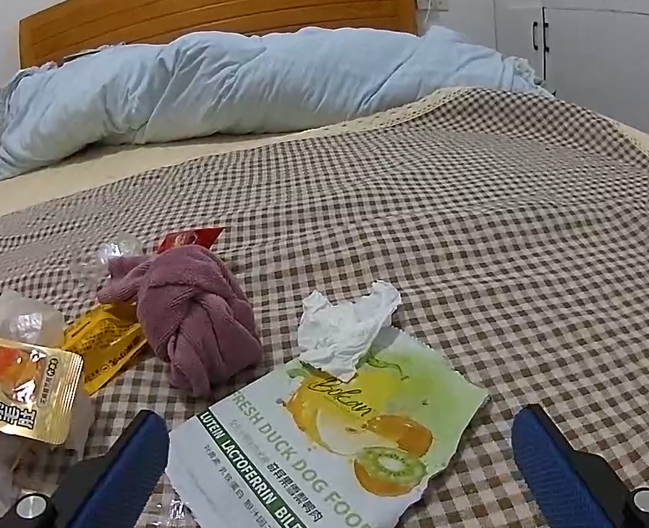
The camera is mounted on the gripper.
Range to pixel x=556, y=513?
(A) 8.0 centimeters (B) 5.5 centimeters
(A) 8.0 centimeters
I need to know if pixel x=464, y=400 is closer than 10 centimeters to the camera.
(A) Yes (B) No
(B) No
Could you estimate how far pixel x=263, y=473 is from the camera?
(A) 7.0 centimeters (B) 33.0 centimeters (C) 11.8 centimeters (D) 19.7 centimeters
(D) 19.7 centimeters
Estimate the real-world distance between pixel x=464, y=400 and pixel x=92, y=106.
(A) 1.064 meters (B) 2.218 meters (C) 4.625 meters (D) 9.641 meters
(A) 1.064 meters
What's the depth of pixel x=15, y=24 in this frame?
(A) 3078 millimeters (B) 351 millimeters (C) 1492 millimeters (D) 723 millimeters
(C) 1492 millimeters
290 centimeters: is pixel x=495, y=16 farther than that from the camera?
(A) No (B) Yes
(A) No
